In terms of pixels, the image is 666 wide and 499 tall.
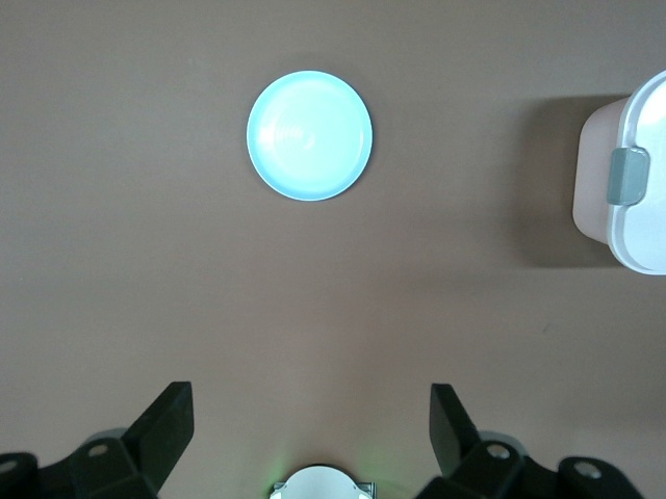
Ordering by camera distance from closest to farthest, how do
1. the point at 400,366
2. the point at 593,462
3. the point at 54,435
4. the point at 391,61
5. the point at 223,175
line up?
1. the point at 593,462
2. the point at 391,61
3. the point at 223,175
4. the point at 400,366
5. the point at 54,435

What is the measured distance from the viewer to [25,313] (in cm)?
68.7

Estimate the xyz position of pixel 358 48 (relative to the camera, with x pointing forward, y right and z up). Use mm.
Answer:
(580, 32, 298)

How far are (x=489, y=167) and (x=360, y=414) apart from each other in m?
0.464

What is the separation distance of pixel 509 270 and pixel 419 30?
38.7cm

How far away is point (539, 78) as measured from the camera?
0.580 meters

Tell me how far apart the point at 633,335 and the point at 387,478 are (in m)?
0.488

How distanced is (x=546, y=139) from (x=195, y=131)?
0.530m

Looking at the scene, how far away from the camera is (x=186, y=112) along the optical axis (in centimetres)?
60.8

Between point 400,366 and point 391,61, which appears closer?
point 391,61

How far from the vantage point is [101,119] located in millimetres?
614

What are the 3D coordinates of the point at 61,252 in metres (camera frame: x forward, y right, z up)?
(0.662, -0.454, 0.003)

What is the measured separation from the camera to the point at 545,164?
0.605 metres

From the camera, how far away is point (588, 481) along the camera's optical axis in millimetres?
91

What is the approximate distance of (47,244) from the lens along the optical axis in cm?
66.0

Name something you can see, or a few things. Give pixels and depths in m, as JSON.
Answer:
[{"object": "light blue plate", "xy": [309, 136], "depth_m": 0.603}, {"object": "white box", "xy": [637, 225], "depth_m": 0.466}]

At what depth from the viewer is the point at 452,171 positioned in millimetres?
613

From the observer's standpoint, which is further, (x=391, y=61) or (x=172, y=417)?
(x=391, y=61)
